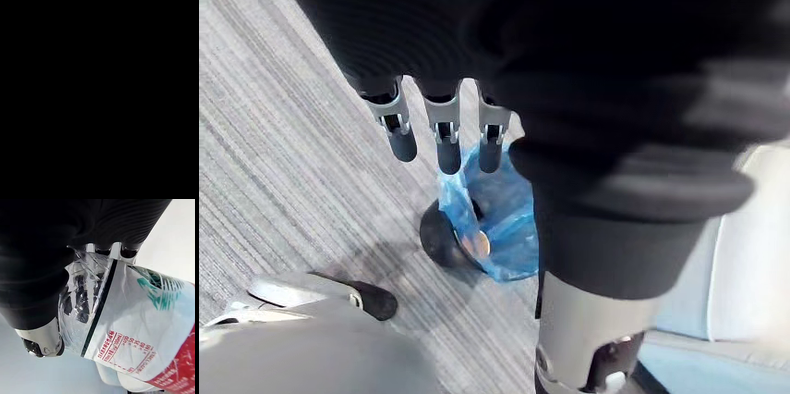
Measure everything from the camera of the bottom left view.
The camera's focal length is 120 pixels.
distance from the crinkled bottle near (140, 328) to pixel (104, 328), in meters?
Around 0.022 meters.
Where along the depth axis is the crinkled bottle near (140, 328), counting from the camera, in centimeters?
Around 7.9 centimeters.
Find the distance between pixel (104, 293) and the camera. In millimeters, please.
Around 81 millimeters.
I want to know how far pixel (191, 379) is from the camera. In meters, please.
Around 0.081 meters.
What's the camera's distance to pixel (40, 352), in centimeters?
Around 7.4 centimeters.
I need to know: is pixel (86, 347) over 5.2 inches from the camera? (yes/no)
No.
